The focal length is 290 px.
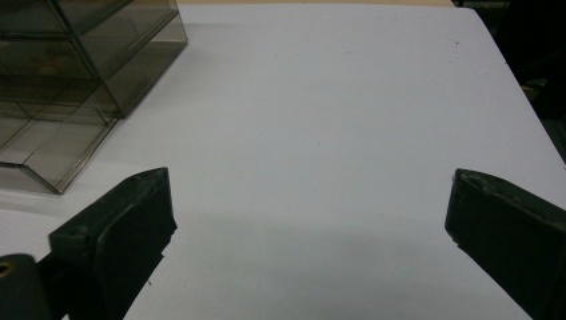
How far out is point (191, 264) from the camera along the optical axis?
151mm

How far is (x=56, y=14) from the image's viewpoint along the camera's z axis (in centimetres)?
17.6

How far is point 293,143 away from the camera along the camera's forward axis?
0.21 metres

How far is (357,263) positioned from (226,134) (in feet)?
0.42

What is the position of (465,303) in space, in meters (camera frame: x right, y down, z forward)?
(0.083, 0.065, 0.130)

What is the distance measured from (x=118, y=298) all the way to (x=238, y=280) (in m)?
0.09

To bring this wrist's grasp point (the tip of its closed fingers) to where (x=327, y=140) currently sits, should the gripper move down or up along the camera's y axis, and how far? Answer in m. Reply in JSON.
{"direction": "up", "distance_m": 0.020}

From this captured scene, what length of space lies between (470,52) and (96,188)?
33.3 cm

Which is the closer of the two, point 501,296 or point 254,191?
point 501,296

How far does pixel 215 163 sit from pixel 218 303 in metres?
0.09

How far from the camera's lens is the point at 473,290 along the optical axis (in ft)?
0.44

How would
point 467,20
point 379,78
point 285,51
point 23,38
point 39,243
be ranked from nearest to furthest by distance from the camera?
point 39,243, point 23,38, point 379,78, point 285,51, point 467,20

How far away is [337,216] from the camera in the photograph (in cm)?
16.4

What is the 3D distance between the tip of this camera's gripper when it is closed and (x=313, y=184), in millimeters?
70

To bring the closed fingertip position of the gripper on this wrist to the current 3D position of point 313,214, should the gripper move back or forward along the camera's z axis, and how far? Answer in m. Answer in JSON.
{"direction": "forward", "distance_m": 0.054}

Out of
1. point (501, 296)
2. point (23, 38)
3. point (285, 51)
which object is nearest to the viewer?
point (501, 296)

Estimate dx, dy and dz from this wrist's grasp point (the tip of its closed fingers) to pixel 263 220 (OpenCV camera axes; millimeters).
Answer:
(-20, 28, 53)

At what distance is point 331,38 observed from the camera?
30.6 cm

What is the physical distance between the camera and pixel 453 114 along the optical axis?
21.7cm

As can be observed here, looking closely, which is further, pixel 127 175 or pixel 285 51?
pixel 285 51

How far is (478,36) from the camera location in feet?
0.95

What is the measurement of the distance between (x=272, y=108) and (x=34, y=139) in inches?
7.48

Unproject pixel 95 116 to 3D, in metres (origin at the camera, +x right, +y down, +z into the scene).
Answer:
(-0.138, -0.032, 0.213)

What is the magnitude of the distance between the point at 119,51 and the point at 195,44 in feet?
0.36

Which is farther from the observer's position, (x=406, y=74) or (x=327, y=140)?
(x=406, y=74)

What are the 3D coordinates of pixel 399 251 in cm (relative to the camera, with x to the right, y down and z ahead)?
(6.0, 4.7, 14.9)

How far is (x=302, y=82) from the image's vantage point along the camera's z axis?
25.6 cm
